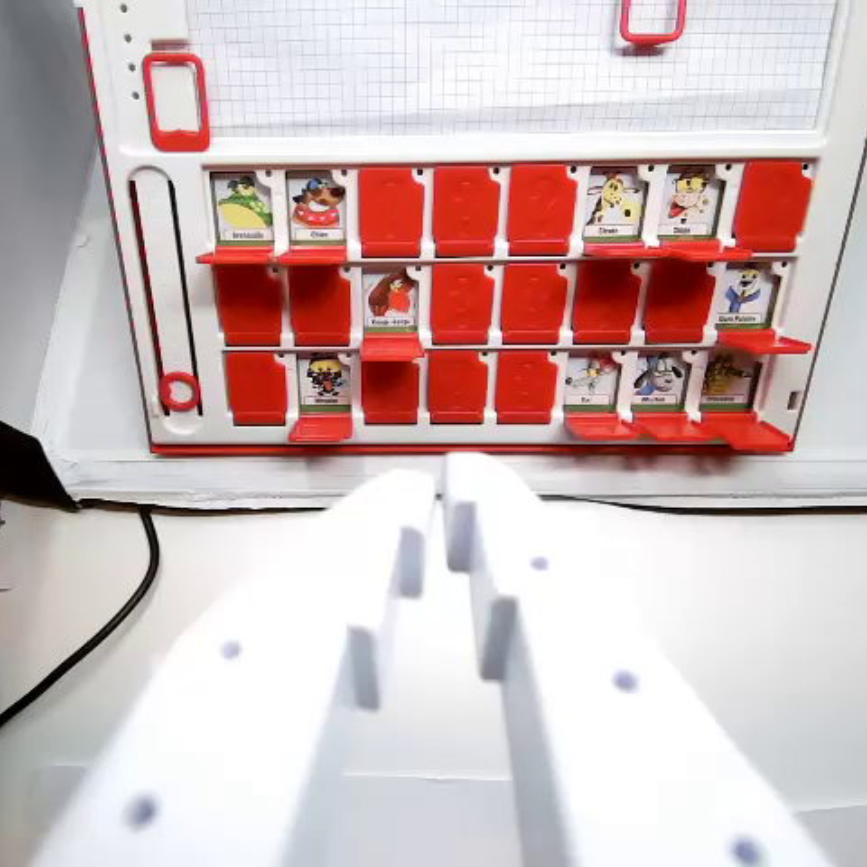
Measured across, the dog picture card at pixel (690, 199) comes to 2.3 cm.
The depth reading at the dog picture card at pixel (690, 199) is 26.2 cm.
